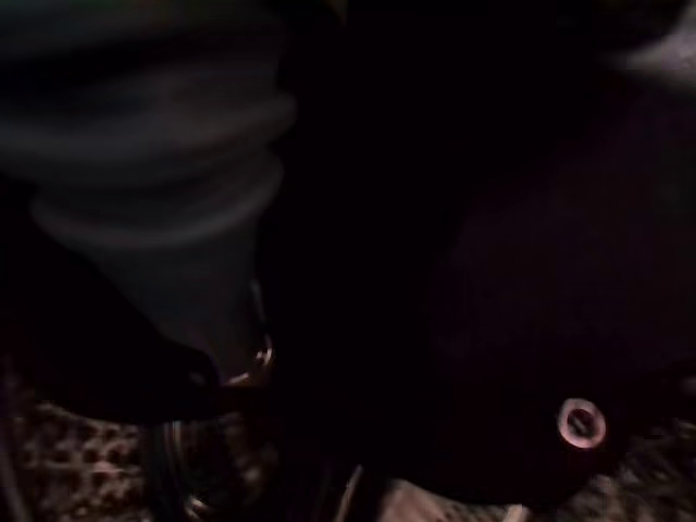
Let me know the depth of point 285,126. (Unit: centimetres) Estimated at 7.0 centimetres.
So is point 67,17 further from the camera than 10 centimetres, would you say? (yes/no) No.
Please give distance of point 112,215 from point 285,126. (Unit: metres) Estimated: 0.038 metres.
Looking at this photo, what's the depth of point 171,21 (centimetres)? It's roughly 4.7 centimetres from the lens.
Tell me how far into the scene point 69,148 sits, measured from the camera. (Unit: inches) Around 2.2 inches.
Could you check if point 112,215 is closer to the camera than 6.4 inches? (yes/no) Yes.
